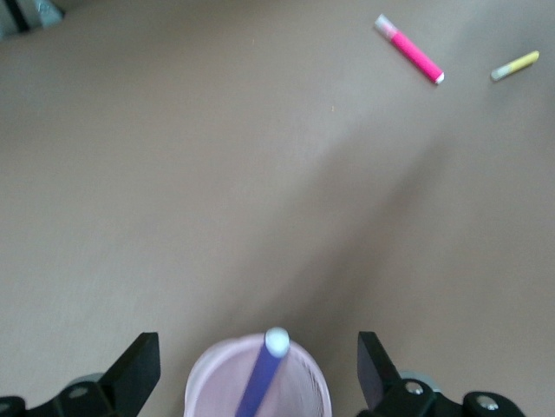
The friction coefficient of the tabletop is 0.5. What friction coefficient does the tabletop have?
0.5
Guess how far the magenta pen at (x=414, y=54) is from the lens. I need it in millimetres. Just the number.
511
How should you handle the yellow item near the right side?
Close your gripper gently around its middle, lined up across its short side, so it doesn't roll away.
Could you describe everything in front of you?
A pale pink cup holding a purple pen with a whitish end sits between the two black gripper fingers. Farther away, a pink pen and a shorter yellow one lie on a plain beige-grey surface. Part of a grey and black object shows in the top left corner.
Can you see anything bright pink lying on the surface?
Yes, a pink pen.
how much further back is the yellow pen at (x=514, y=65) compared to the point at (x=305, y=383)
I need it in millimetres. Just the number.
333
